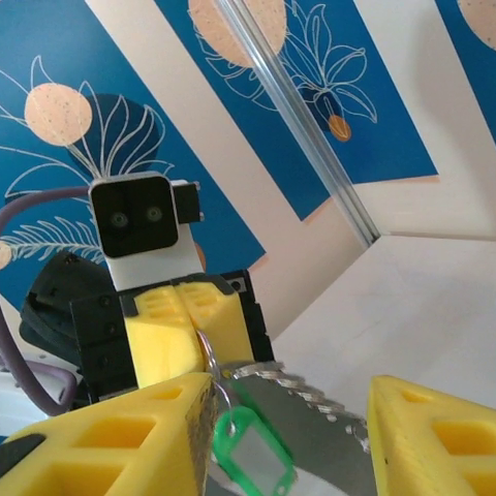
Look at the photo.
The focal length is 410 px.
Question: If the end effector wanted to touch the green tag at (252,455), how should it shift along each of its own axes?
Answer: Left by 1.4 centimeters, down by 6.4 centimeters and forward by 3.0 centimeters

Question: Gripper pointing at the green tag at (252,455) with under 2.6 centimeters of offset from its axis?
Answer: No

